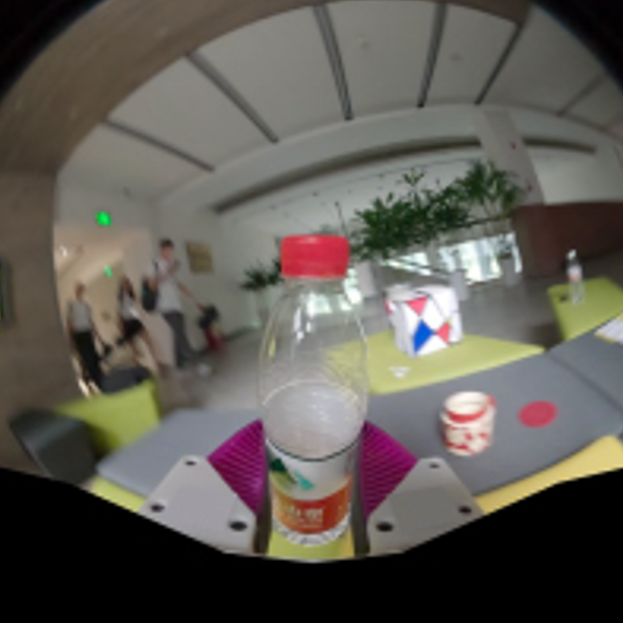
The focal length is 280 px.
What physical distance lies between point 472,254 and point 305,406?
5.425 metres

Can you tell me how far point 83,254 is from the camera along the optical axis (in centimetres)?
275.9

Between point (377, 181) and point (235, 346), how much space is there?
4.990m

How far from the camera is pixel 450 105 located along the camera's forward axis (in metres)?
2.964

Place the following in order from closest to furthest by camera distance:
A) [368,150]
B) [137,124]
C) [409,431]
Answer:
[409,431] < [137,124] < [368,150]

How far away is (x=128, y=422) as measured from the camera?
128.6cm

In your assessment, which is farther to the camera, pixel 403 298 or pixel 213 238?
pixel 213 238

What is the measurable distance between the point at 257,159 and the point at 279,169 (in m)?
0.695

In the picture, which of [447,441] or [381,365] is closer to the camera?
[447,441]

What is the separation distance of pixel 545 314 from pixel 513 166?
278.6 centimetres

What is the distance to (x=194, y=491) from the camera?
7.4cm

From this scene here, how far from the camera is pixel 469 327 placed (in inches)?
90.80

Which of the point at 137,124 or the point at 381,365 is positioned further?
the point at 137,124

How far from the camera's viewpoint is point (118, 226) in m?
3.378

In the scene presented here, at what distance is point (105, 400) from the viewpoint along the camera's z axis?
52.62 inches

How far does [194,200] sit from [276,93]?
10.198 ft

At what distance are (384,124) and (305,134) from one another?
1292mm

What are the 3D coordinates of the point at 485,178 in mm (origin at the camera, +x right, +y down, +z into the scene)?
(2490, -1910, 3031)

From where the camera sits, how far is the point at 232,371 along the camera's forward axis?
10.572ft

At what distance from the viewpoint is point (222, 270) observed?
6.062 m

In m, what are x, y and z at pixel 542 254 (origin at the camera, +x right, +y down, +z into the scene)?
(3.659, -0.908, 3.131)

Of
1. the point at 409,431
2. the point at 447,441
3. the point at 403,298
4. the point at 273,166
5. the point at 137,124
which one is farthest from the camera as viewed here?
the point at 273,166

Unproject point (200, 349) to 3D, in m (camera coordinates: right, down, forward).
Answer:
(-2.090, 0.714, 4.910)
